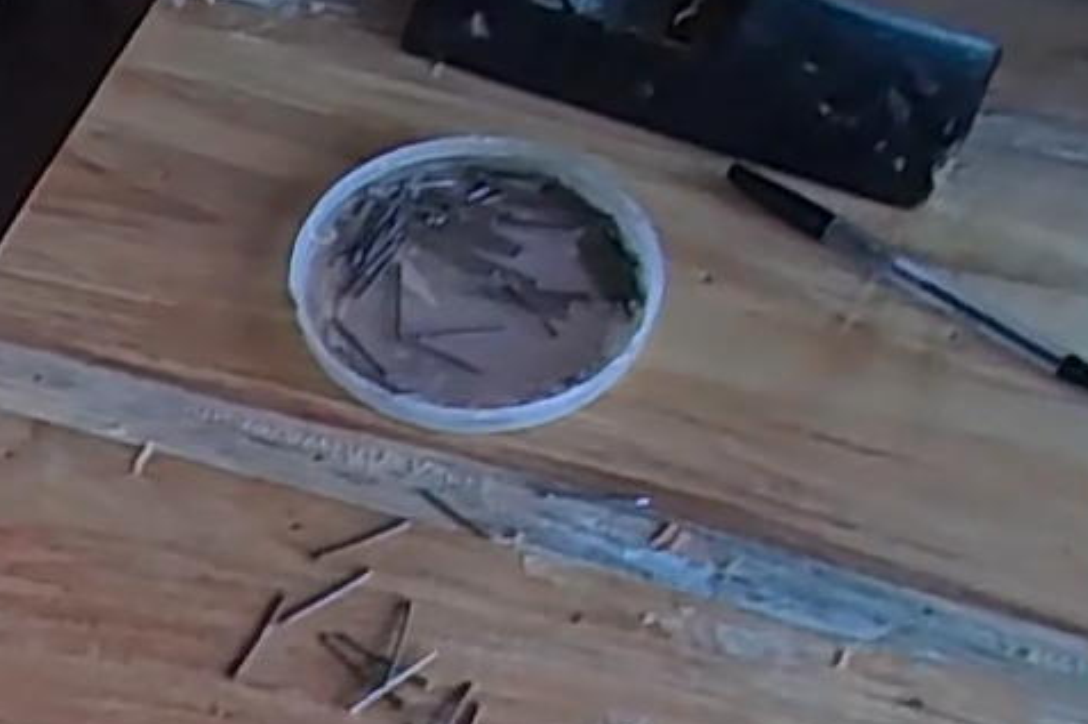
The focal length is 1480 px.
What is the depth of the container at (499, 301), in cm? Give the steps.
Endpoints: (285, 285), (664, 285)
Physical size ≈ 12.9 cm
Size in the image = 664 − 285 = 379 px
Distance = focal length × physical size / size in the image = 1480 × 12.9 / 379 = 50.4 cm
